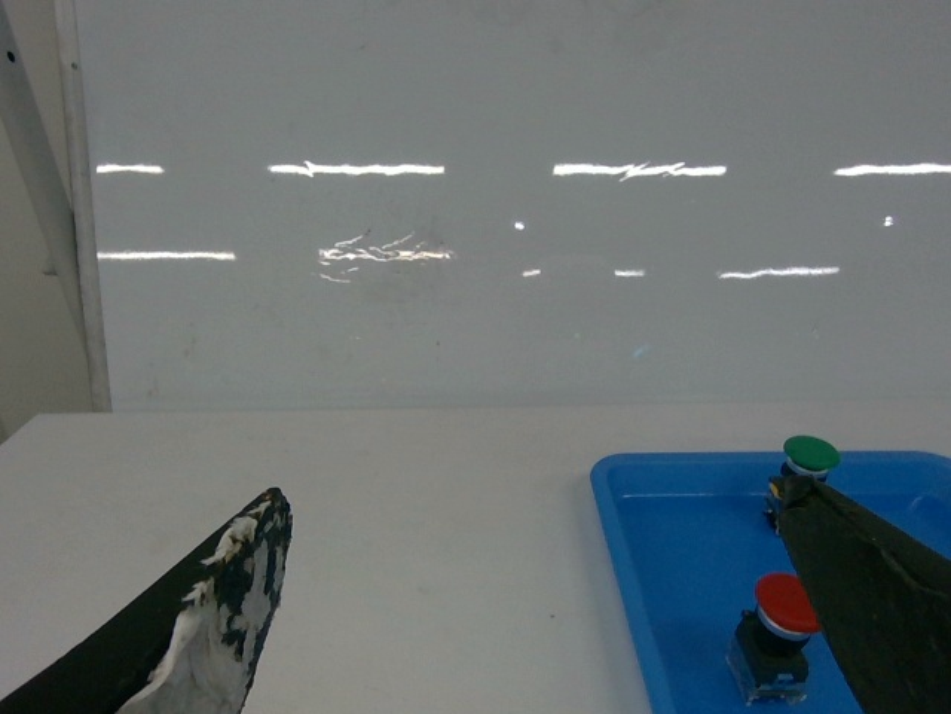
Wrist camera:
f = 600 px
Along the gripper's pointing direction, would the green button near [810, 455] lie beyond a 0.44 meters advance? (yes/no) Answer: No
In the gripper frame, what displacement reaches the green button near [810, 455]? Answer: Right: 229 millimeters, then down: 204 millimeters, then forward: 271 millimeters
